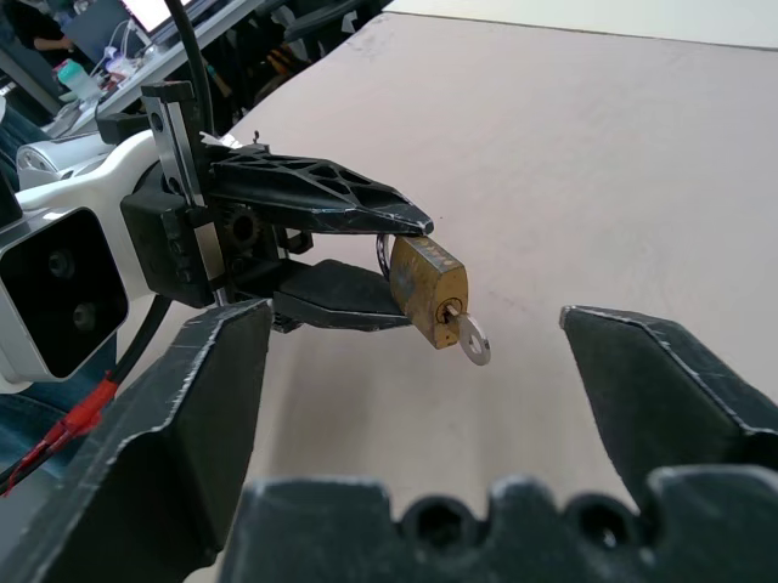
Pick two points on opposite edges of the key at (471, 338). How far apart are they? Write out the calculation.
Real size ≈ 1.8 cm
Endpoints: (452, 305), (486, 364)
Size in the image = √((486 - 452)² + (364 - 305)²) = 68 px
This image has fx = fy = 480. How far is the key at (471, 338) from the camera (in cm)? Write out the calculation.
Distance from the camera = focal length · real size / size in the image = 480 · 1.8 / 68 = 12.7 cm
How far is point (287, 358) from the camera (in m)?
0.235
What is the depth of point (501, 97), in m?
0.297
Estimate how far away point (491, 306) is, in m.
0.197
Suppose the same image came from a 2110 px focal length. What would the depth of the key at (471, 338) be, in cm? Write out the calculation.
Distance from the camera = focal length · real size / size in the image = 2110 · 1.8 / 68 = 55.9 cm
